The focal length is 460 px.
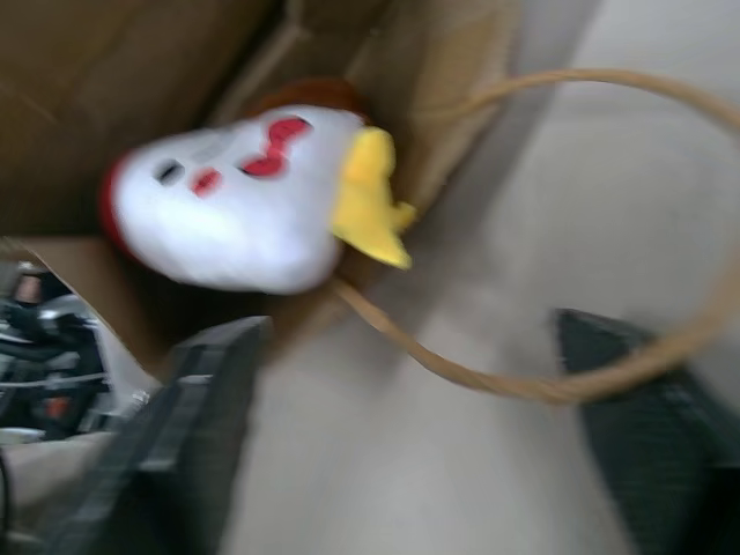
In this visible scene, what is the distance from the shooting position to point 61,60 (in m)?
0.169

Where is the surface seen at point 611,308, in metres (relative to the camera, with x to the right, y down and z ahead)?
(0.061, 0.007, 0.111)

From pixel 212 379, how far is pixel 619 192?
4.43 inches

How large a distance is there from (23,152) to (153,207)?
68 mm

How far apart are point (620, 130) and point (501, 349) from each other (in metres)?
0.071

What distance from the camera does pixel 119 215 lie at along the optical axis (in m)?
0.166

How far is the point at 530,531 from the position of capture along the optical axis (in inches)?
4.03

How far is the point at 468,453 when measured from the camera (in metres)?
0.124

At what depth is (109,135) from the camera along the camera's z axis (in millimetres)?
199

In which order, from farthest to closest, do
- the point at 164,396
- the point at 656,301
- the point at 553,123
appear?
the point at 553,123 → the point at 656,301 → the point at 164,396

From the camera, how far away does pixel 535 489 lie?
0.343 feet

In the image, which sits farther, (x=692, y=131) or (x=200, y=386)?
(x=692, y=131)

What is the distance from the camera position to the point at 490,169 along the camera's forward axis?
0.516ft

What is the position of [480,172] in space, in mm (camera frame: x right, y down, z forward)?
(41, -38, 160)

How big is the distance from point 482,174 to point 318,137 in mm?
58

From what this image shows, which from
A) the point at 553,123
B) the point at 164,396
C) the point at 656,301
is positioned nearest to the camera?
the point at 164,396

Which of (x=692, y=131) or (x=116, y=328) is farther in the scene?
(x=116, y=328)

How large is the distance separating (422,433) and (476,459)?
0.84 inches

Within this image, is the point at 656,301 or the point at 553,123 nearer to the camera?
the point at 656,301

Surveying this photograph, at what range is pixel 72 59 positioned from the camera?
0.171m

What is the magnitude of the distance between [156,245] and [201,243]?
2.3 cm

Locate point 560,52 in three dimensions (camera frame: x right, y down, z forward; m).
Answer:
(0.066, -0.077, 0.152)

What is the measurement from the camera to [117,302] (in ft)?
0.550
